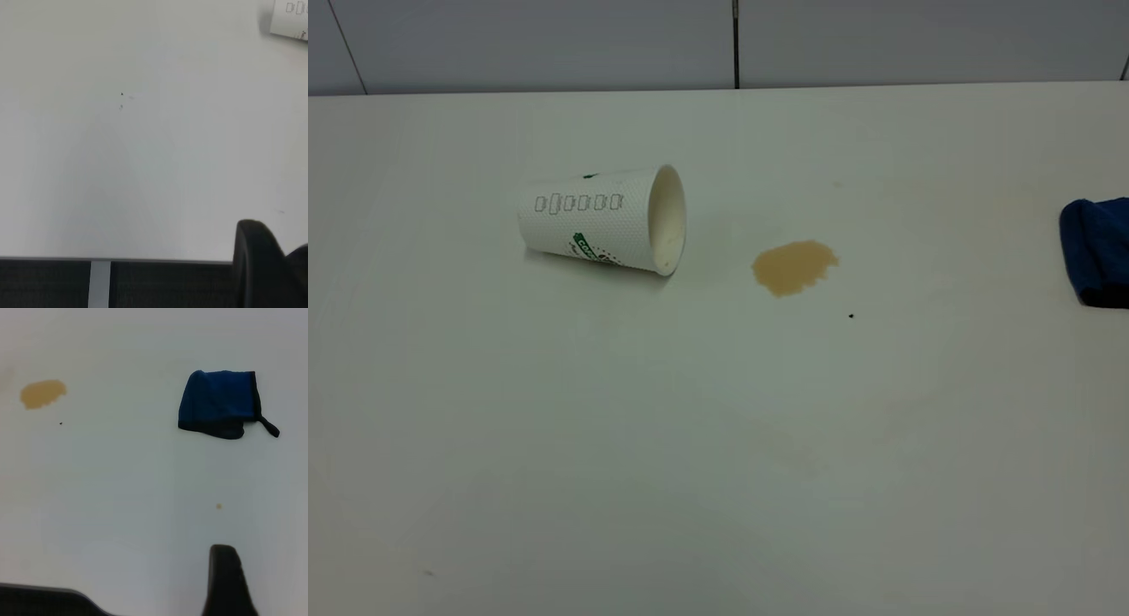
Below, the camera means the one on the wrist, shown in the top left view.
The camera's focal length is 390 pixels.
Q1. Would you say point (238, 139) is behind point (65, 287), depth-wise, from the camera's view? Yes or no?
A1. no

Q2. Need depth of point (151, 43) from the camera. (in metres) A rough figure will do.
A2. 0.61 metres

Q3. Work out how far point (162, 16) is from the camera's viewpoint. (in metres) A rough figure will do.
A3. 0.63 metres

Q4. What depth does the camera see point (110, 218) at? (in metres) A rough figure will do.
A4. 0.48 metres

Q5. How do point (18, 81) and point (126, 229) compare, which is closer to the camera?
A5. point (126, 229)

